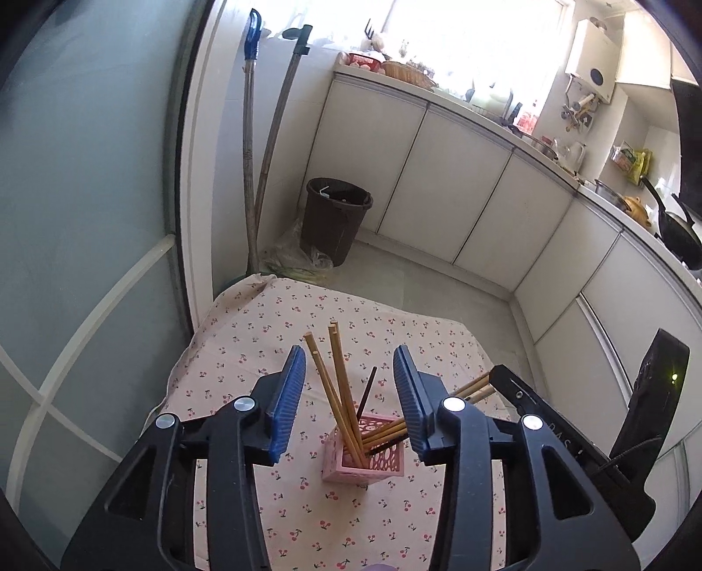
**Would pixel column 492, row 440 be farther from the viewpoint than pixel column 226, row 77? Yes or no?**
No

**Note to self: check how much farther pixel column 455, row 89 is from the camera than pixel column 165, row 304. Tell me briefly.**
by 35 in

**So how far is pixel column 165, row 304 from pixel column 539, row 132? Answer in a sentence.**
That's roughly 75 in.

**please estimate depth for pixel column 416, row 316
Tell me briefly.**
Looks like 24 in.

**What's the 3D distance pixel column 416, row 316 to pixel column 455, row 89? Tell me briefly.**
Just about 57 in.

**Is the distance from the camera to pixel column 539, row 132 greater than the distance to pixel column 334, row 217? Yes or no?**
Yes

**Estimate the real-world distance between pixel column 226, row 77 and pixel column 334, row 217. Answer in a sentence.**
I get 28 in.

